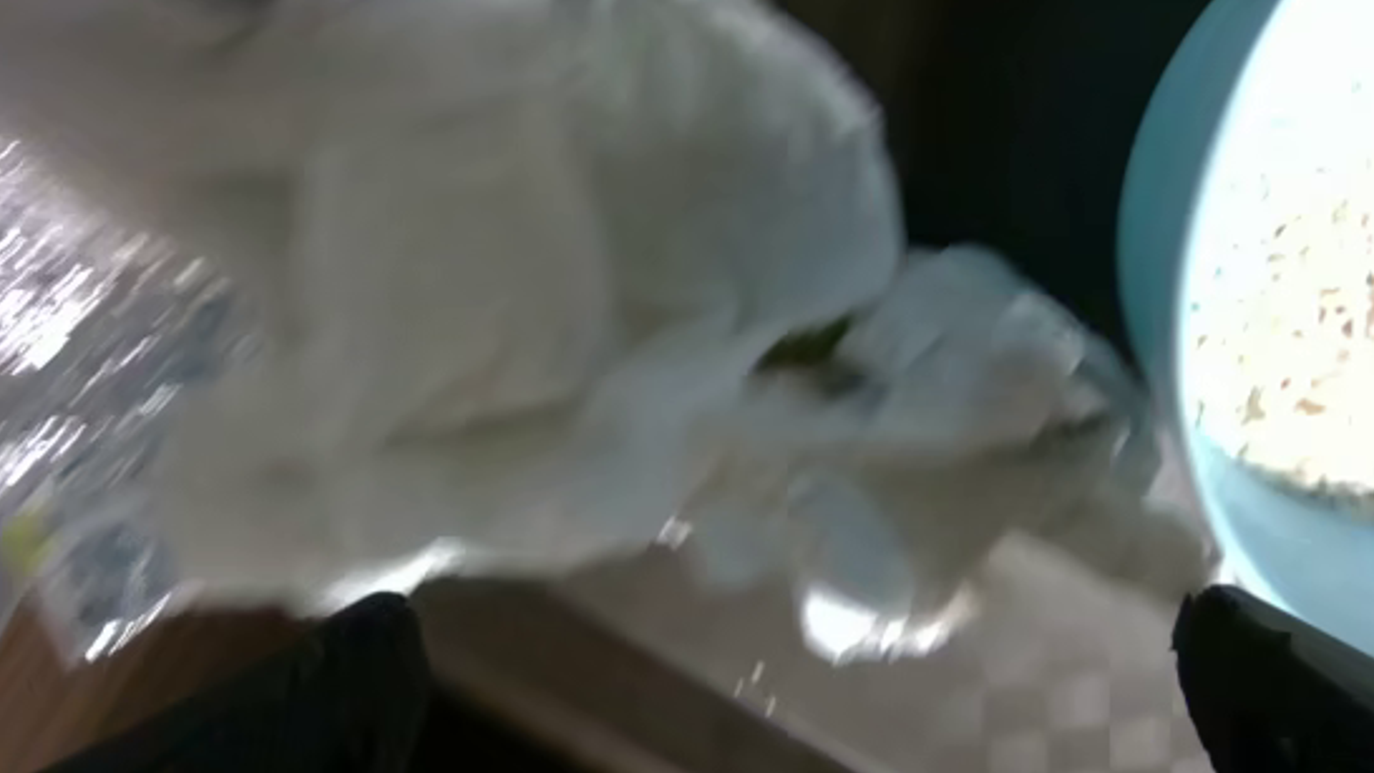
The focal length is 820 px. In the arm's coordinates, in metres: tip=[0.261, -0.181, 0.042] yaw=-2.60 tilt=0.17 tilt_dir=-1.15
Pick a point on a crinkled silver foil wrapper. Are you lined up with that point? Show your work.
Crinkled silver foil wrapper: pixel (114, 366)
Spot straight below the gripper: (782, 457)
Gap right in the picture ≈ -0.091 m
Gap up in the picture ≈ 0.025 m
Picture right, in the arm's axes = (cos(yaw), sin(yaw)) = (cos(-2.60), sin(-2.60)) = (-0.857, -0.516)
Picture up, in the arm's axes = (-sin(yaw), cos(yaw)) = (0.516, -0.857)
Move = gap right × picture right + gap up × picture up = -0.091 × (-0.857, -0.516) + 0.025 × (0.516, -0.857) = (0.091, 0.026) m
Goal = tip + move = (0.261, -0.181) + (0.091, 0.026) = (0.352, -0.155) m
Distance to move = √(0.091² + 0.026²) = 0.095 m
Lined up (within 0.02 m)? 0.095 ≥ 0.02, so no
